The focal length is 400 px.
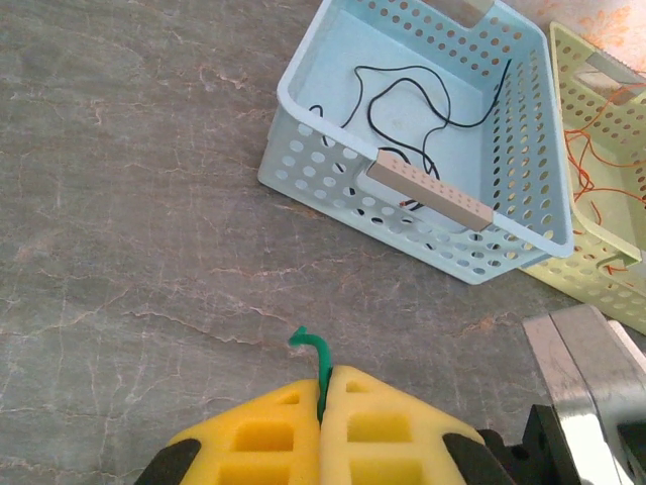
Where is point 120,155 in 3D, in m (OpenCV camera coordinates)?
(-0.127, -0.057, 0.254)

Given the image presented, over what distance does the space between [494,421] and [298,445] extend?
258 millimetres

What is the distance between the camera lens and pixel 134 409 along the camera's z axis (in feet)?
0.640

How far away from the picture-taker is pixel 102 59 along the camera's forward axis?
283mm

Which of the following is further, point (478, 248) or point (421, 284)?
point (421, 284)

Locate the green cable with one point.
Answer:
(323, 356)

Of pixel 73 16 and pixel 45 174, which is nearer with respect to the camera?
pixel 45 174

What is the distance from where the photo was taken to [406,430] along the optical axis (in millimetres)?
66

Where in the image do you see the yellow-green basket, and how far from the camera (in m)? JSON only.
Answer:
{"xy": [602, 101], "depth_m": 0.474}

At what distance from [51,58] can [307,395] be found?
0.996 ft

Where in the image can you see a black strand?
(404,68)

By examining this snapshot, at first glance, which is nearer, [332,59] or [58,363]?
[58,363]

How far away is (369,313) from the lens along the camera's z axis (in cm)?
27.1

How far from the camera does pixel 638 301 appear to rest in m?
0.332

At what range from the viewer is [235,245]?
257mm

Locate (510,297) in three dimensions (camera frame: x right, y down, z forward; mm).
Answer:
(161, 45, 330)

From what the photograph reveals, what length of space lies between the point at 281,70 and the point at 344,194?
15.7cm

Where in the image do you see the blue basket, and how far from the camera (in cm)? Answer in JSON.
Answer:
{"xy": [286, 101], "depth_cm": 21.1}

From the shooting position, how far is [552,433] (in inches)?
6.08

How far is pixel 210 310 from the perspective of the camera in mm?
231

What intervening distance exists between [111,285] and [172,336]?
44 mm

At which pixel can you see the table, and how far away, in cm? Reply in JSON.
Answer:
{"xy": [121, 202], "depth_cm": 24.0}
